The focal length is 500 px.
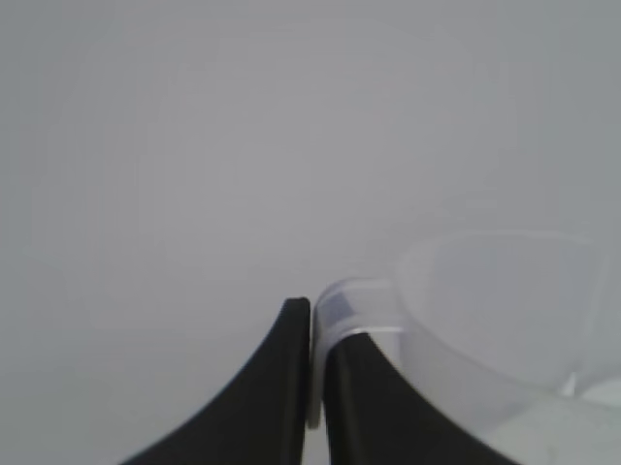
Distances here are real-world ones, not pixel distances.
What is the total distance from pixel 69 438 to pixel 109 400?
30 mm

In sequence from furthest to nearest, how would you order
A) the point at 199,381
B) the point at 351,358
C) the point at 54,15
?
1. the point at 199,381
2. the point at 54,15
3. the point at 351,358

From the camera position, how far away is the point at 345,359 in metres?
0.090

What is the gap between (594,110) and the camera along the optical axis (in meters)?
0.301

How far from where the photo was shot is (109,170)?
26.8 cm

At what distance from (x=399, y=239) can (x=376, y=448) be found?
0.792 ft

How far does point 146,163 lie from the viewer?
271 mm

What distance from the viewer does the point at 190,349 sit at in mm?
295

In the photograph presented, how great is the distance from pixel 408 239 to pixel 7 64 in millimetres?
234

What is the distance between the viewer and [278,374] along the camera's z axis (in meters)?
0.085

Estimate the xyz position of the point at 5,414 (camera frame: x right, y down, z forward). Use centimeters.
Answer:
(-17.5, 11.0, 28.4)

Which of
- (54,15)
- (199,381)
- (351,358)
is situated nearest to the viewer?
(351,358)

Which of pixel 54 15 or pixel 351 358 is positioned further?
pixel 54 15

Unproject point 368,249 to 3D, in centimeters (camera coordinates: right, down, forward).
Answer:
(3.1, 1.8, 29.9)

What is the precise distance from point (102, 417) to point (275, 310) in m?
0.116

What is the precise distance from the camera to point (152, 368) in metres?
0.294

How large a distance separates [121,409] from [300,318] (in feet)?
0.770

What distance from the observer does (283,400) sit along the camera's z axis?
77 mm

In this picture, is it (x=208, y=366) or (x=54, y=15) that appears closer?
(x=54, y=15)

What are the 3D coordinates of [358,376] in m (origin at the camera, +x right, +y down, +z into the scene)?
(0.007, 0.026, 0.085)

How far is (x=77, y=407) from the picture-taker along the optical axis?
29.1 centimetres

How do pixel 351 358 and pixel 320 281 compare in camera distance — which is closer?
pixel 351 358

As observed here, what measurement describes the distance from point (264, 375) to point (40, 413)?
26.5 cm
